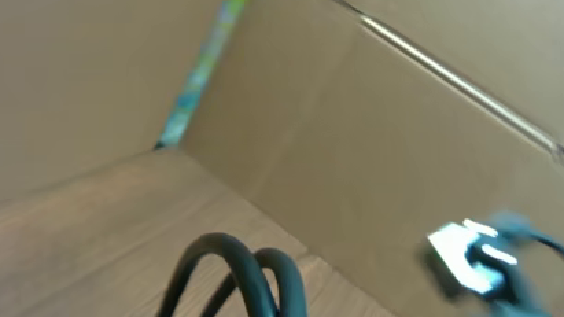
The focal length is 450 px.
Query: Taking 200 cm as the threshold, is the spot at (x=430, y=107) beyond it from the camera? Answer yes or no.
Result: no
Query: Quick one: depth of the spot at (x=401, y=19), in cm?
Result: About 75.3 cm.
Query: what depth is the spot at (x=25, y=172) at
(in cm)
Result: Roughly 65.4 cm.
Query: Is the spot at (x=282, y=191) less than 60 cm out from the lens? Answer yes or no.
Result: no
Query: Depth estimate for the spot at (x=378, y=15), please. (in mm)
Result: Roughly 767 mm.
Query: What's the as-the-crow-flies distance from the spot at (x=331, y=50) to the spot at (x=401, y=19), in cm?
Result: ~13.1 cm
